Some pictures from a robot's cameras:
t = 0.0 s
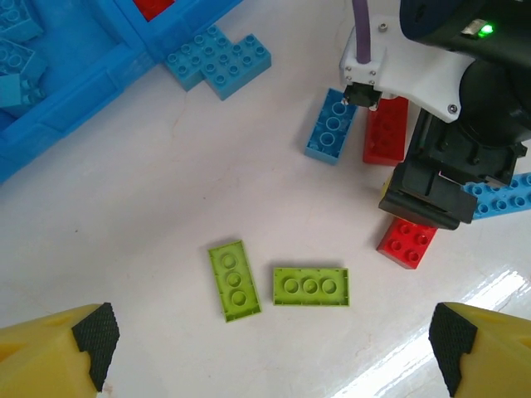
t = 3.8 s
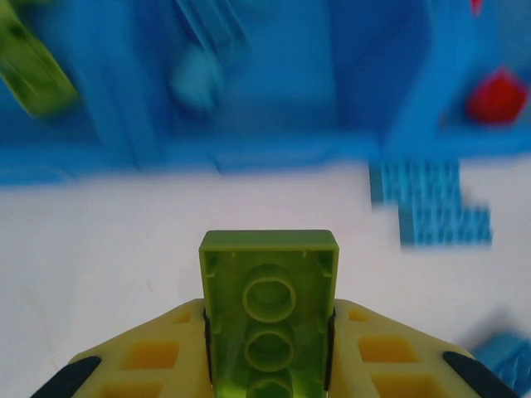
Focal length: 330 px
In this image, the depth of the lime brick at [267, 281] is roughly 7.9cm.
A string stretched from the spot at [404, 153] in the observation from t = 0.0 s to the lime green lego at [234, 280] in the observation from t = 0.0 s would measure 19.7cm.
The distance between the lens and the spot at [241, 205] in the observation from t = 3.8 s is 23.6cm.
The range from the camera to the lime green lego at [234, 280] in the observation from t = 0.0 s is 28.3cm.
